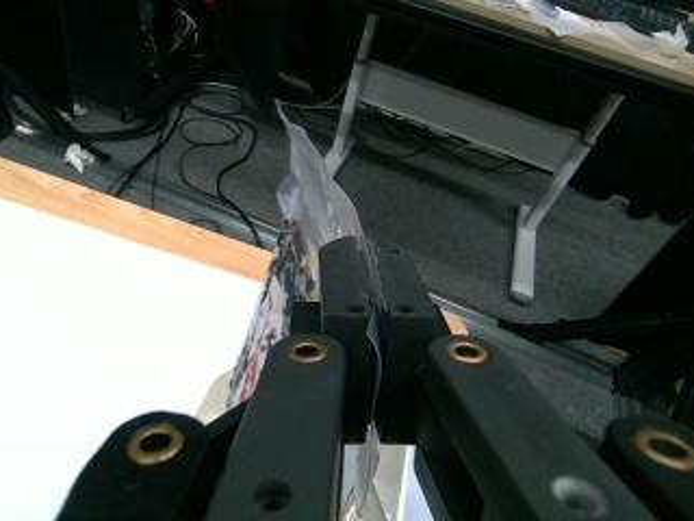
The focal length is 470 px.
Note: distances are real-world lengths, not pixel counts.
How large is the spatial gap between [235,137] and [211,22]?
0.462m

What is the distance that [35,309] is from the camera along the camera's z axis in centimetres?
39.8

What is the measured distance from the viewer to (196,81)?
71.36 inches

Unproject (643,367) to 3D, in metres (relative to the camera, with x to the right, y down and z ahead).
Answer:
(0.748, 0.272, 1.236)

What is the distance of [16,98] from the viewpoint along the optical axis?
4.606 ft

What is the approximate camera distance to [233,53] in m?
1.770

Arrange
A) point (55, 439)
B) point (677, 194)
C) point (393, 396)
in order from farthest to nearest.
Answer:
point (677, 194) > point (55, 439) > point (393, 396)

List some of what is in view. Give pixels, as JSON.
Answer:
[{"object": "packet", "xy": [302, 218]}]

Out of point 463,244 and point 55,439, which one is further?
point 463,244

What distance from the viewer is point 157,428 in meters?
0.059

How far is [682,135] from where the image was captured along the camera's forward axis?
168.4 centimetres

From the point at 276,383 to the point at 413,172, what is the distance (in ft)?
5.803

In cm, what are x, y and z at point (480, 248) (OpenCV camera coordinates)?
(43.5, -3.9, 157.6)

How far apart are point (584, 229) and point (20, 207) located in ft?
5.859

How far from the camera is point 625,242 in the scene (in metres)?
1.791

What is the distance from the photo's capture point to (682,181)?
1.786 metres

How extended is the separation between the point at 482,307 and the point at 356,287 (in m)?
1.380

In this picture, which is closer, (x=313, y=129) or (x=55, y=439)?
(x=55, y=439)
